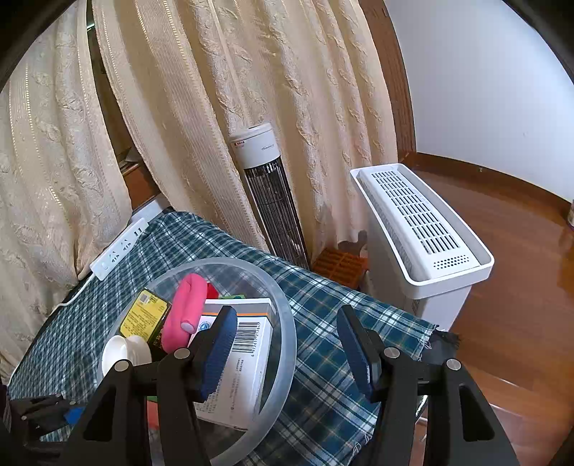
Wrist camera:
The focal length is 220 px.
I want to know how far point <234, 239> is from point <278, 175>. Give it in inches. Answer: Approximately 13.3 inches.
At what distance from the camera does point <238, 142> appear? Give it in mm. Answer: Approximately 489 millimetres.
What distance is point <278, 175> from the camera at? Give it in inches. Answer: Approximately 23.3 inches.
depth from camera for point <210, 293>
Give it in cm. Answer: Approximately 20.6 centimetres.
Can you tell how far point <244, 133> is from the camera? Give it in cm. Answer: Approximately 48.3 centimetres.
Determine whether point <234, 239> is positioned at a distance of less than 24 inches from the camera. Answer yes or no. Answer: Yes.
